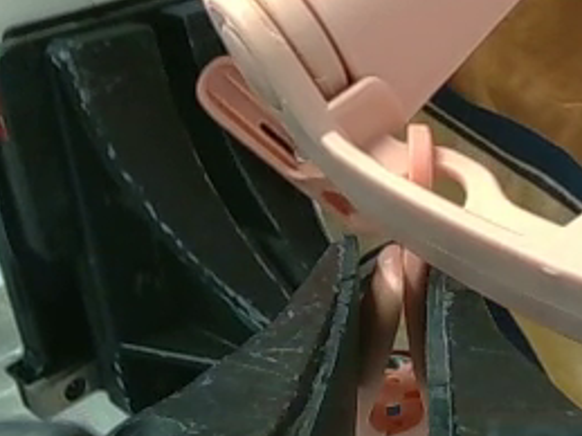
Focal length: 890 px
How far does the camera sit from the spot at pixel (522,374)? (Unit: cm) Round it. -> approx. 9 cm
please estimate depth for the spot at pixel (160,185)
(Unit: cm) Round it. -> approx. 19 cm
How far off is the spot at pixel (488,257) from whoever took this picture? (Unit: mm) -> approx. 104 mm
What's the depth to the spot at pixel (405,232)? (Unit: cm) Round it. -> approx. 11 cm
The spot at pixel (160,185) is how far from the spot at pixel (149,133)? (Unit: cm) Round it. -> approx. 1 cm
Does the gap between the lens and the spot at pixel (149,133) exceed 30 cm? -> no
